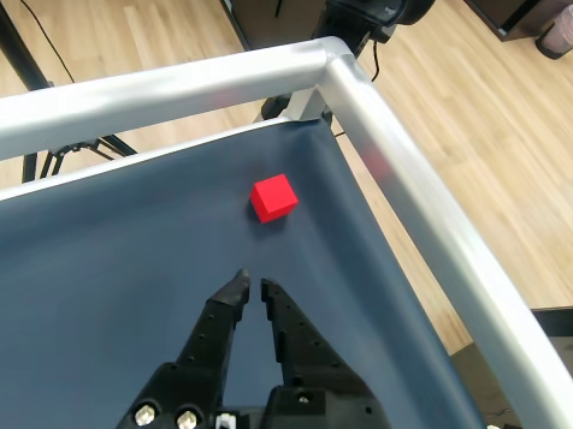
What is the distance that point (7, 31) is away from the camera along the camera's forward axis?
1.280 feet

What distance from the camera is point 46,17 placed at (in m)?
1.232

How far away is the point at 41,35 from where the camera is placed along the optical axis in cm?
118.7

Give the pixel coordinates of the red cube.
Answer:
(273, 197)

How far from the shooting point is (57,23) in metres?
1.236

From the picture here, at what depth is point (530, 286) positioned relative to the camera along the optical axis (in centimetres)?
137.2
